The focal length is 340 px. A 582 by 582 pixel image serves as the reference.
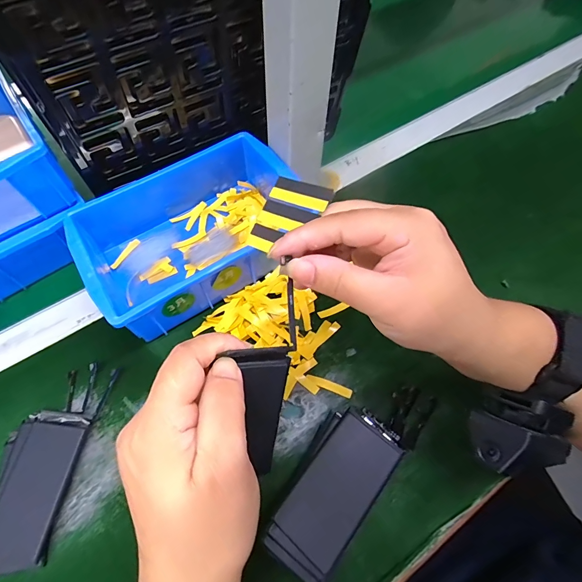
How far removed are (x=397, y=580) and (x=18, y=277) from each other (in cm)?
39.8

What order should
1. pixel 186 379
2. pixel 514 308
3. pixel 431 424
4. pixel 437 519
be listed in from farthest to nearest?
pixel 431 424, pixel 437 519, pixel 514 308, pixel 186 379

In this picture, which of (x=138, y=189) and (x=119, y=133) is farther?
(x=138, y=189)

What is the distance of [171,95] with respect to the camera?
0.280 metres

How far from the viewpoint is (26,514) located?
0.226 metres

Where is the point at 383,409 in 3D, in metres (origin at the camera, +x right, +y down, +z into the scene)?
(0.072, 0.094, 0.277)

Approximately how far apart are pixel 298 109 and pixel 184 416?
0.248 meters

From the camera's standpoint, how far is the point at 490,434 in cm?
20.4

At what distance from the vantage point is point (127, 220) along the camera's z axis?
347 mm

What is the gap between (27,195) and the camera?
0.271 m

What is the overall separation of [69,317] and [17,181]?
4.98 inches

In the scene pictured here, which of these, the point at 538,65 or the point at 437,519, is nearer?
the point at 437,519

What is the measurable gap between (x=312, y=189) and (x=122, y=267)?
0.222 meters

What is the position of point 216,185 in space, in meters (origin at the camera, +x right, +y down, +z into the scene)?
(-0.082, -0.115, 0.370)

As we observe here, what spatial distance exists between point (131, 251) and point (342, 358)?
9.14 inches

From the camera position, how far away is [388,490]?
24.9cm

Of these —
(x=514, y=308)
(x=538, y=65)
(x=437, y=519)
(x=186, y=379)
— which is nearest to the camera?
(x=186, y=379)

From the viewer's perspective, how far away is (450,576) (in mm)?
273

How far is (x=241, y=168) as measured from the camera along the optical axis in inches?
14.69

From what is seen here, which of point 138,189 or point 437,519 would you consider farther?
point 138,189

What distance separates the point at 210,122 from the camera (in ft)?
1.070

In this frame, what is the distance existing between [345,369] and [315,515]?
0.112 metres

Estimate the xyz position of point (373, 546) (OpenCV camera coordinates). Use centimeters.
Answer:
(5.5, 17.1, 23.4)
